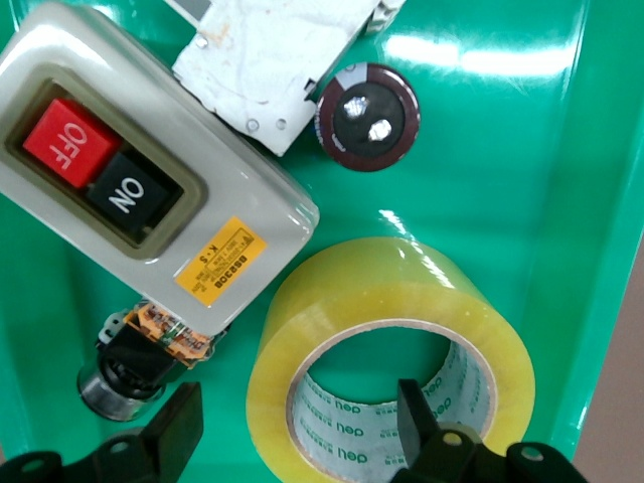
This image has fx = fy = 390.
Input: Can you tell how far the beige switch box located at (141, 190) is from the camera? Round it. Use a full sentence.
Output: The beige switch box located at (141, 190) appears at a camera distance of 11 cm.
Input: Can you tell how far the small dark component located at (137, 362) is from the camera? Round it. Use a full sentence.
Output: The small dark component located at (137, 362) appears at a camera distance of 16 cm.
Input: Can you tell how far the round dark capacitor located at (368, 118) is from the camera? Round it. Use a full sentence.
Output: The round dark capacitor located at (368, 118) appears at a camera distance of 11 cm.
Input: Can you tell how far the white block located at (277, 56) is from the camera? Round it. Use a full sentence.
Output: The white block located at (277, 56) appears at a camera distance of 12 cm.
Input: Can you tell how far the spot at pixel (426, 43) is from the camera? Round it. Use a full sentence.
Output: The spot at pixel (426, 43) appears at a camera distance of 15 cm.
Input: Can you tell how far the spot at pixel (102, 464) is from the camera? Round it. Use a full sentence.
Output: The spot at pixel (102, 464) appears at a camera distance of 10 cm.
